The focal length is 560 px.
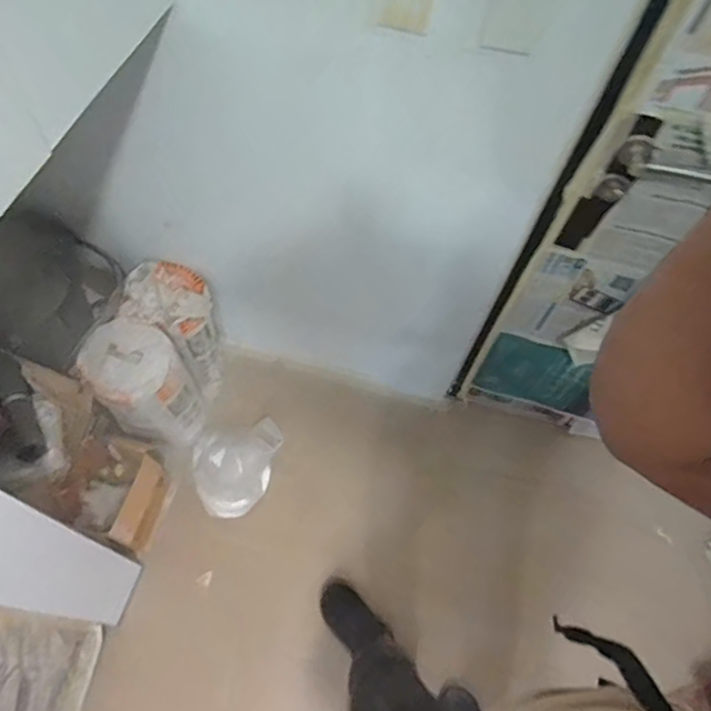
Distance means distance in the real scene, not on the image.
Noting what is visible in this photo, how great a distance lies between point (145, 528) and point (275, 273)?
0.80 metres

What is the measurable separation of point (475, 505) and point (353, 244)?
873mm

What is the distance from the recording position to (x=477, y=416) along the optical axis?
1.82 meters

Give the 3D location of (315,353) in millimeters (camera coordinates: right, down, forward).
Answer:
(-134, -8, 1830)

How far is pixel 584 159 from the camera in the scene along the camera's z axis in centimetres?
93.0

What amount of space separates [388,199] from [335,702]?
126.7 cm

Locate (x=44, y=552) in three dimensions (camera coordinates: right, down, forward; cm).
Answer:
(-54.5, 34.4, 97.2)

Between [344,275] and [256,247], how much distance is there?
0.865 feet

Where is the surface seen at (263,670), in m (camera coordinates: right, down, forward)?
(-0.240, 0.816, 1.464)

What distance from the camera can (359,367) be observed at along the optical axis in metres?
1.84

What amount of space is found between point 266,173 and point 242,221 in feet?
0.61

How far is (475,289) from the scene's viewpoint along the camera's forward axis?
1.51m

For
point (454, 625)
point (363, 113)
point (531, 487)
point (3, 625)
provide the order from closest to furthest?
point (3, 625) → point (363, 113) → point (454, 625) → point (531, 487)

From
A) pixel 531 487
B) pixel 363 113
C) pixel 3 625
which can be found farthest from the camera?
pixel 531 487

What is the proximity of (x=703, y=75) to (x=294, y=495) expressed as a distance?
4.482 ft

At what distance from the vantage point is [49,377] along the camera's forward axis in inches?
51.83

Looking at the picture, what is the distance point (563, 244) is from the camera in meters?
1.13

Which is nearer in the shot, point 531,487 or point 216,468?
point 216,468

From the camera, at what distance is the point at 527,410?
1764 mm

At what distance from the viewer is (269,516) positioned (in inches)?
63.26

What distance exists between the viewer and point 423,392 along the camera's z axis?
1844 millimetres

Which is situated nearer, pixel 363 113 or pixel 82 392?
pixel 363 113

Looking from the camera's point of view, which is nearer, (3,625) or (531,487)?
(3,625)
